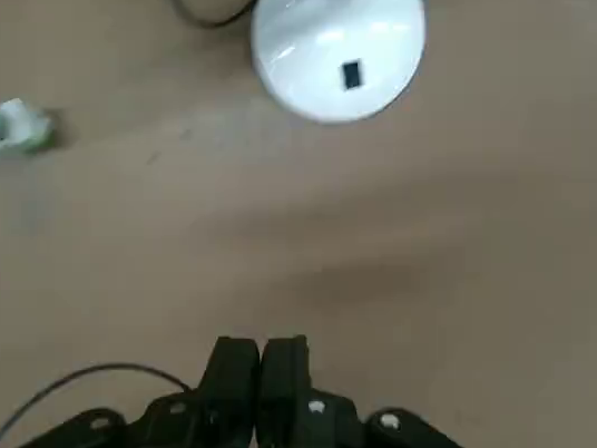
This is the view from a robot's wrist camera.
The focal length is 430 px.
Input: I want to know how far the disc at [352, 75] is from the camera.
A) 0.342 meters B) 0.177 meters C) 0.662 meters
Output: A
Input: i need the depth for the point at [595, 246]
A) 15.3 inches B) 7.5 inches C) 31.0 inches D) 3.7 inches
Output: A
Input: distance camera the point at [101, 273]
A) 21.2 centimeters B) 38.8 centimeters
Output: B
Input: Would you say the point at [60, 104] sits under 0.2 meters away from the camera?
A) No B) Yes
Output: A
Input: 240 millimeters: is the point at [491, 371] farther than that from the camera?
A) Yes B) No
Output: A
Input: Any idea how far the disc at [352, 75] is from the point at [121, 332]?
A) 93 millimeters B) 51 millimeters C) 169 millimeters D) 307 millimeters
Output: D
